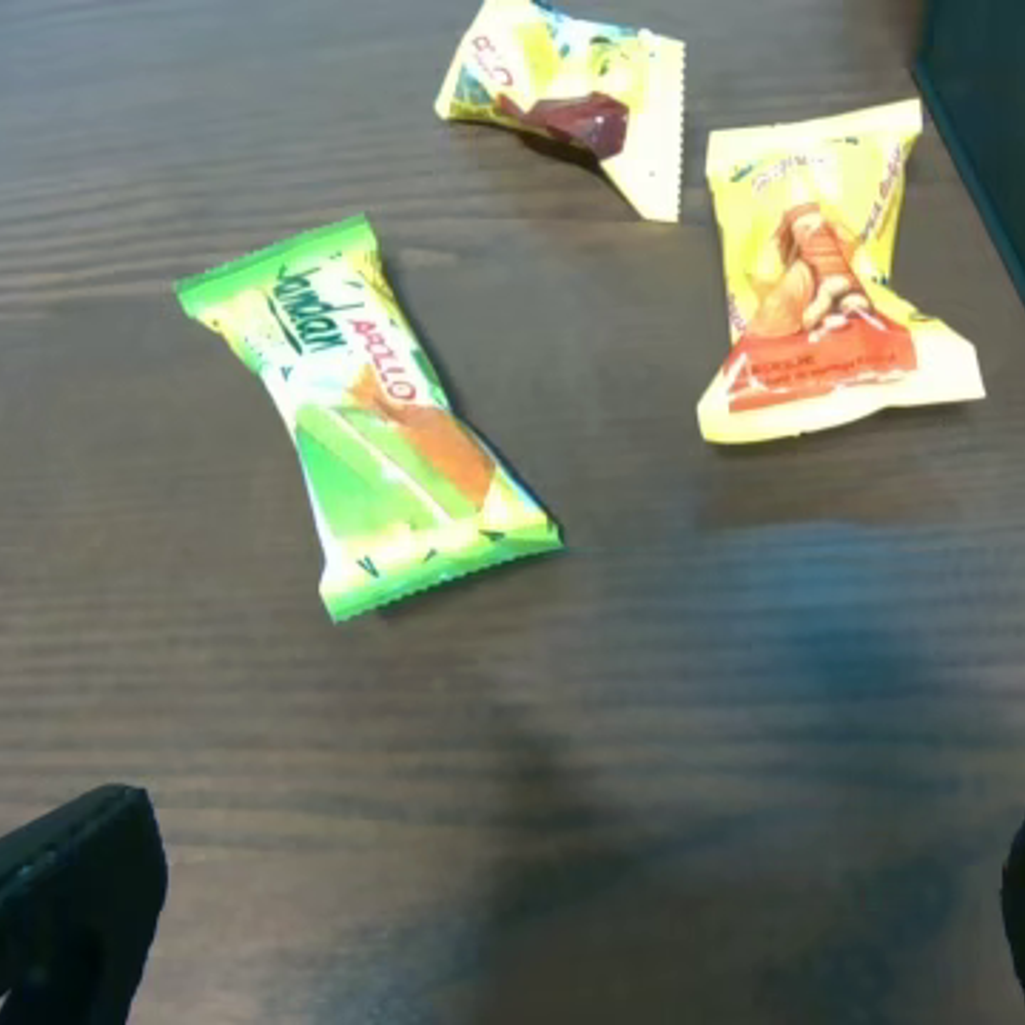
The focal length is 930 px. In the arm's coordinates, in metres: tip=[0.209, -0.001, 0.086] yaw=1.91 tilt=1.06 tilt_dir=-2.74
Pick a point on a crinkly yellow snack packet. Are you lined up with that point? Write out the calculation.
Crinkly yellow snack packet: at (573, 81)
Where the gripper would land if lowered straight down: (629, 983)
Gap right in the picture ≈ -0.008 m
Gap up in the picture ≈ 0.250 m
Picture right, in the arm's axes = (cos(yaw), sin(yaw)) = (cos(1.91), sin(1.91)) = (-0.333, 0.943)
Picture up, in the arm's axes = (-sin(yaw), cos(yaw)) = (-0.943, -0.333)
Move = gap right × picture right + gap up × picture up = -0.008 × (-0.333, 0.943) + 0.250 × (-0.943, -0.333) = (-0.233, -0.091) m
Goal = tip + move = (0.209, -0.001) + (-0.233, -0.091) = (-0.024, -0.092) m
Distance to move = √((-0.233)² + (-0.091)²) = 0.250 m
Lined up (within 0.02 m)? 0.250 ≥ 0.02, so no
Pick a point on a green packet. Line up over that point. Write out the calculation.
Green packet: at (428, 513)
Where the gripper would land if lowered straight down: (629, 983)
Gap right in the picture ≈ -0.042 m
Gap up in the picture ≈ 0.094 m
Picture right, in the arm's axes = (cos(yaw), sin(yaw)) = (cos(1.91), sin(1.91)) = (-0.333, 0.943)
Picture up, in the arm's axes = (-sin(yaw), cos(yaw)) = (-0.943, -0.333)
Move = gap right × picture right + gap up × picture up = -0.042 × (-0.333, 0.943) + 0.094 × (-0.943, -0.333) = (-0.075, -0.071) m
Goal = tip + move = (0.209, -0.001) + (-0.075, -0.071) = (0.134, -0.072) m
Distance to move = √((-0.075)² + (-0.071)²) = 0.103 m
Lined up before moving (within 0.02 m)? 0.103 ≥ 0.02, so no
